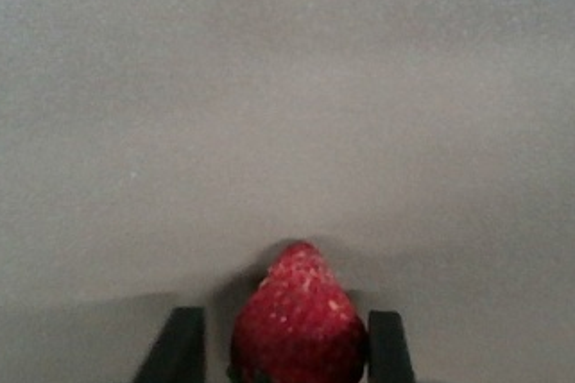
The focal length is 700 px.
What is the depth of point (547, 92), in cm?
15.7
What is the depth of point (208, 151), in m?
0.153
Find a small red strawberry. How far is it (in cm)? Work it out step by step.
Pixel: (298, 348)
Endpoints: (235, 325), (367, 340)
Size in pixels = sqrt((367 - 235)^2 + (340 - 325)^2) = 133 px
True size: about 2.8 cm
Distance = focal length * true size / size in pixels = 700 * 2.8 / 133 = 14.7 cm
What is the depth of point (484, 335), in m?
0.170
